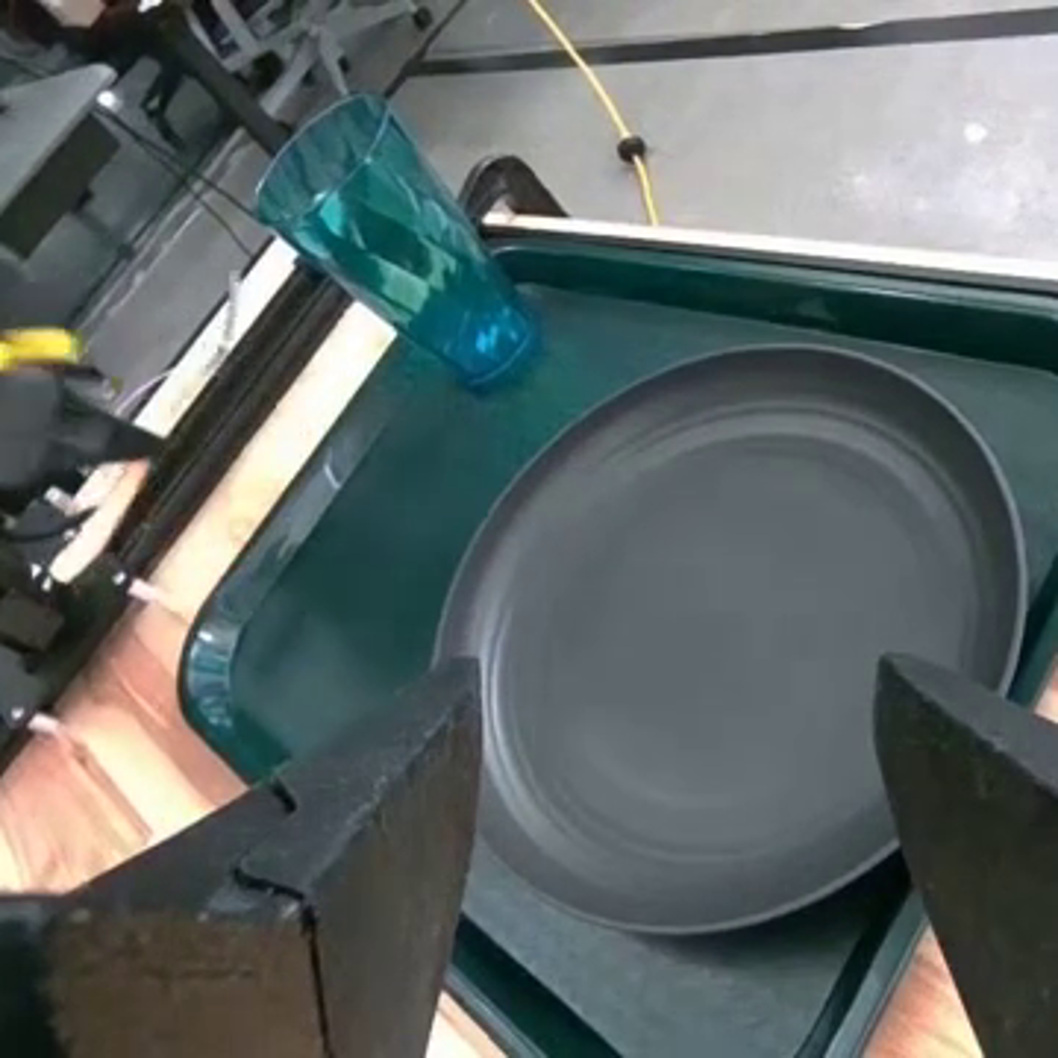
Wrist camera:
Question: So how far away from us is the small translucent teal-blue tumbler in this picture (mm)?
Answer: 472

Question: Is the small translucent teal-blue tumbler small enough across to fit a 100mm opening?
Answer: Yep.

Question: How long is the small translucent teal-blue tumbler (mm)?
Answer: 174

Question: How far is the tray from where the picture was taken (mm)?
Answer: 556

